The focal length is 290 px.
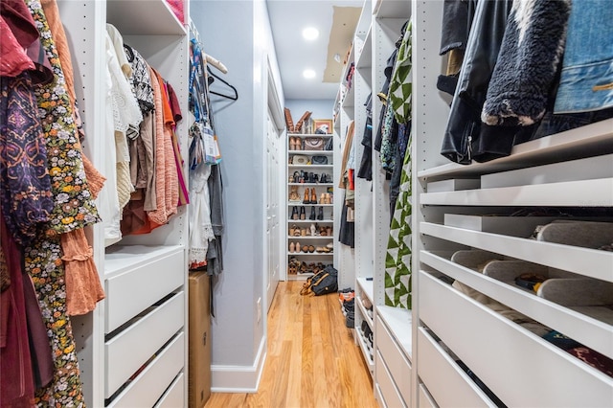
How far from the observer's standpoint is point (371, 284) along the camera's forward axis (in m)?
1.99

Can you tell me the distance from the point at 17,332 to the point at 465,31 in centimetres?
126

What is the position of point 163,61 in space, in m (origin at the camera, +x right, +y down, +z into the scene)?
(-0.65, -0.64, 1.29)

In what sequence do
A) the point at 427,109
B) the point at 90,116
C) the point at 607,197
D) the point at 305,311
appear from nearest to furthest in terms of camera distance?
the point at 607,197
the point at 90,116
the point at 427,109
the point at 305,311

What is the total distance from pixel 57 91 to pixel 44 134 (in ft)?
0.32

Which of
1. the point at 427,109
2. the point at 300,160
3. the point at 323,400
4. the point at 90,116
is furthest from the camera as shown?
the point at 300,160

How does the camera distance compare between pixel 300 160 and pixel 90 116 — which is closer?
pixel 90 116

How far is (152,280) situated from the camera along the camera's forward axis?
1004mm

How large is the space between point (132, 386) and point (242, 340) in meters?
0.82

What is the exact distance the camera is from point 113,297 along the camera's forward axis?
2.62 feet

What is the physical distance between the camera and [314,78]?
12.2ft

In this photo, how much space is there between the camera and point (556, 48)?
43 cm

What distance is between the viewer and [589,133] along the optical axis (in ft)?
1.30

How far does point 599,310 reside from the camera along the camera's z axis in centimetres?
46

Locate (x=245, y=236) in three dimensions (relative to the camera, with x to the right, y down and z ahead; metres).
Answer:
(-0.36, 0.19, 1.68)

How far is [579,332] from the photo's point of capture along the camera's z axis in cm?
40

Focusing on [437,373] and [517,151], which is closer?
[517,151]

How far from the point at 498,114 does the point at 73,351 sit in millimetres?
973

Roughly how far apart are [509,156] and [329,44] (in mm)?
2875

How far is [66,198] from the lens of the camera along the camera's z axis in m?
0.60

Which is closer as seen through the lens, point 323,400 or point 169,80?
point 169,80

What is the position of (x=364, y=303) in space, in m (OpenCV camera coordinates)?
(0.41, 0.70, 2.02)

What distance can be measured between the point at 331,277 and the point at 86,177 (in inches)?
126
